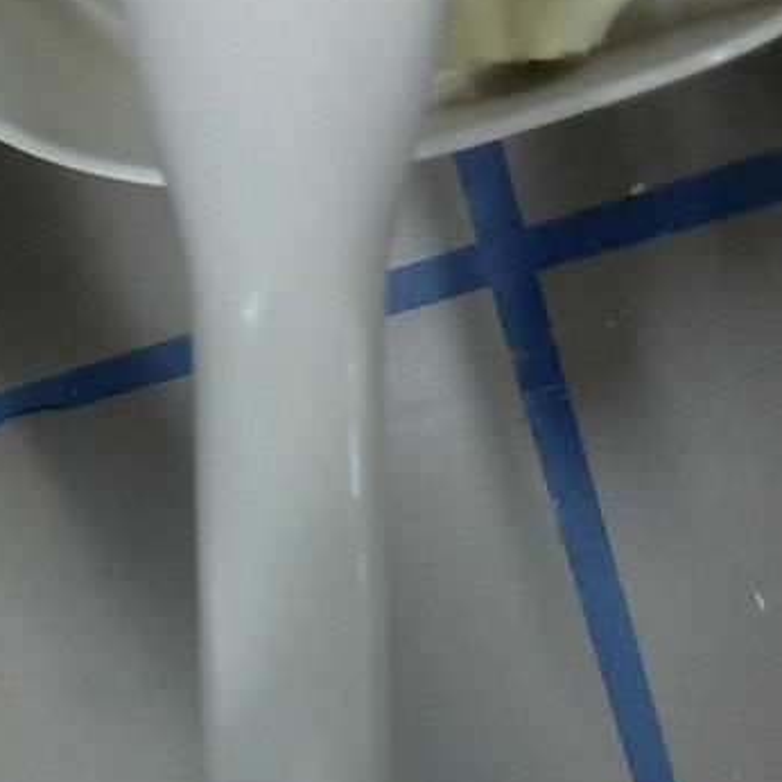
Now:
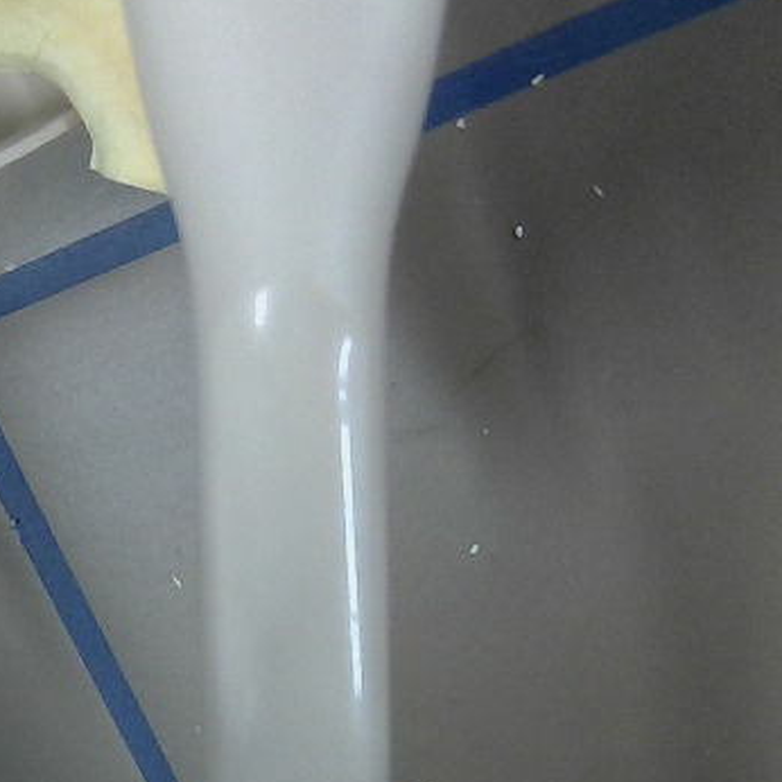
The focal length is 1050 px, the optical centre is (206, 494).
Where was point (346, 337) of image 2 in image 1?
moved
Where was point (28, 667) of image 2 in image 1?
[529, 673]
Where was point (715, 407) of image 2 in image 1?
out of view
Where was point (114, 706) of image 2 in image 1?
[629, 733]
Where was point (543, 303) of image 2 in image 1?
out of view
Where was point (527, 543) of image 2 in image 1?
out of view
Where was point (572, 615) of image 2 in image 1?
out of view
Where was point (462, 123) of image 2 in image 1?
out of view
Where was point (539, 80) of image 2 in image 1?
out of view
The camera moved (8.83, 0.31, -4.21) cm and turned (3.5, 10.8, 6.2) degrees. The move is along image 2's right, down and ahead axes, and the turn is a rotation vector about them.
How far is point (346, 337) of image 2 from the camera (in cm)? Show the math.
In image 1: it moved, so can't triangulate
Depth ≈ 12.2 cm
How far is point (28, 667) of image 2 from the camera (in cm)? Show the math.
In image 1: (529, 673)
Lens distortion: small
With the camera's turn undone = (529, 673) rotated by (-3.5, -10.8, -6.2) degrees = (345, 707)
Disparity in x = 345 − 28 = 317 px
Pixels from centre = 345 − 206 = 139 px
Depth = (focal length × move right − pixels from centre × move ahead) / disparity = (1050 × 8.83 − 139 × (-4.21)) / 317 = (9271.5 − (-585.19)) / 317 = 9856.69 / 317 = 31.1 cm
